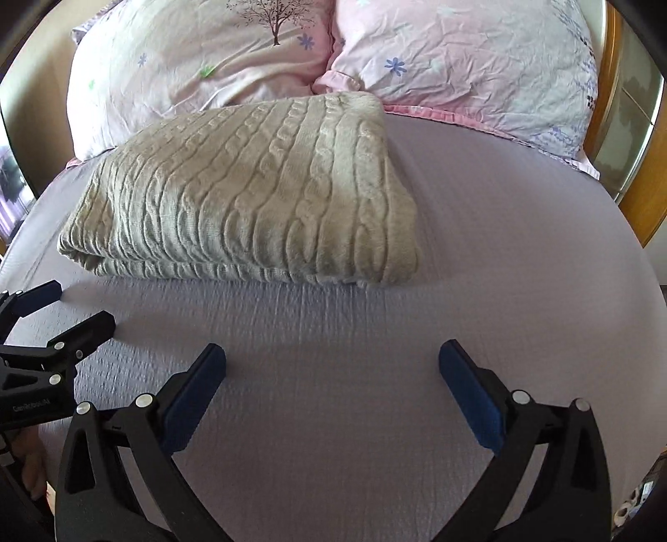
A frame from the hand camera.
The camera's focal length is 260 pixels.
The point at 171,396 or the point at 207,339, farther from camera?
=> the point at 207,339
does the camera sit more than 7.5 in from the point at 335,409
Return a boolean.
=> false
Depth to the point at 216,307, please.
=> 5.0 in
